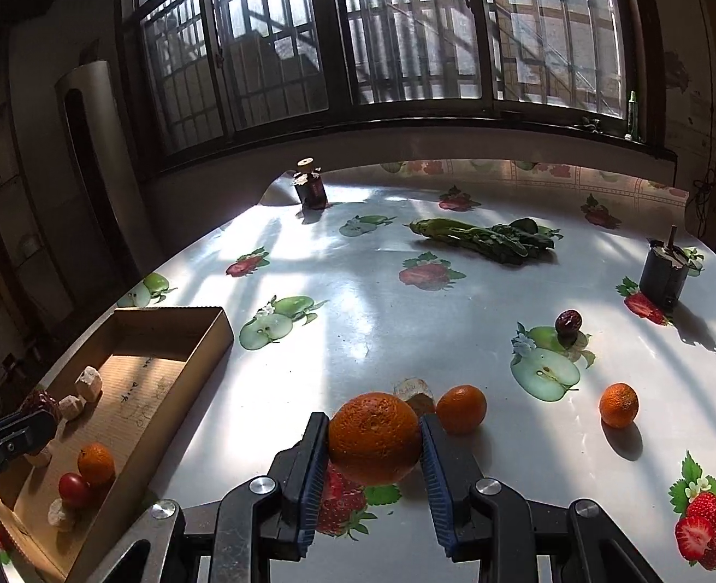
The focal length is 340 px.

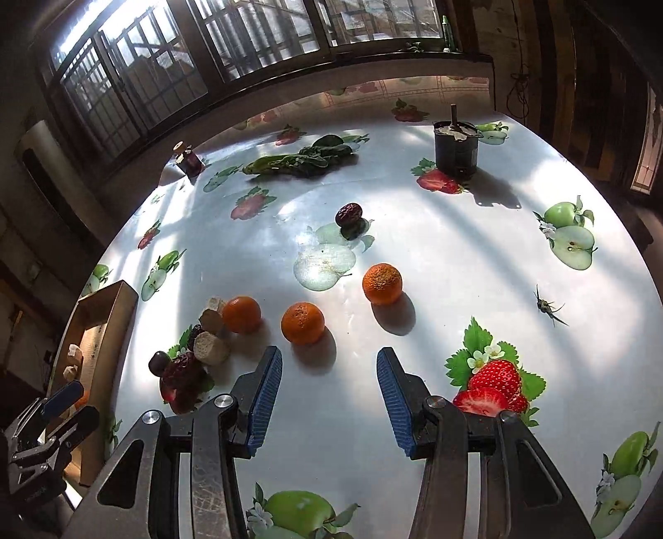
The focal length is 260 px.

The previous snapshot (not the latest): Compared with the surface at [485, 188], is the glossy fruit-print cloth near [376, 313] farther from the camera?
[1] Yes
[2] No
[2] No
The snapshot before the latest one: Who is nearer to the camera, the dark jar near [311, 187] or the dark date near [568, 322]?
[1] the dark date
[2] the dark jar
[1] the dark date
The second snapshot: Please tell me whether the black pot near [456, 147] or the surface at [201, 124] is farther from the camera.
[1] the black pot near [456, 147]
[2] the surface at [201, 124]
[2] the surface at [201, 124]
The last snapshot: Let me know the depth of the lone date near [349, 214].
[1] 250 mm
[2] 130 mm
[1] 250 mm
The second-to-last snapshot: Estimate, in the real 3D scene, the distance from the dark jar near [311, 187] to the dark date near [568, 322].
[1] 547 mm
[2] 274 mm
[1] 547 mm
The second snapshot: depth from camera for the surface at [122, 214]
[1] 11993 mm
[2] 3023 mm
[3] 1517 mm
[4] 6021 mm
[3] 1517 mm
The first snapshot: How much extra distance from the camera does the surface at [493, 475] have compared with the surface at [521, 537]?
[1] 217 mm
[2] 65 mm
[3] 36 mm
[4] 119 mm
[4] 119 mm
